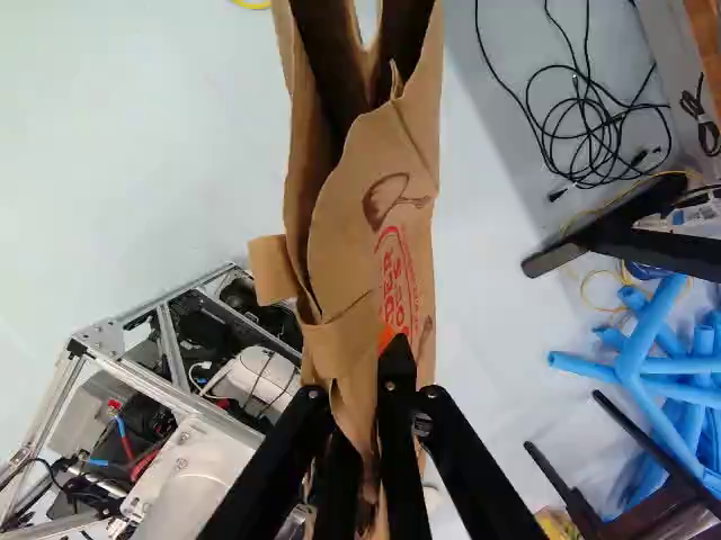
Query: Pixel <673, 299> — depth, in cm? Format: JSON
Result: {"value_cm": 85.5}
Query: Pixel <500, 480> — depth, in cm? Format: JSON
Result: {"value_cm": 8.9}
Query: Pixel <661, 289> — depth, in cm? Format: JSON
Result: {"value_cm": 87.3}
Query: Pixel <620, 459> — depth, in cm? Format: JSON
Result: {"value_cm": 121.3}
Query: Pixel <560, 371> — depth, in cm? Format: JSON
Result: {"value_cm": 104.8}
Query: Pixel <161, 502> — depth, in cm? Format: JSON
Result: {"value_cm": 35.9}
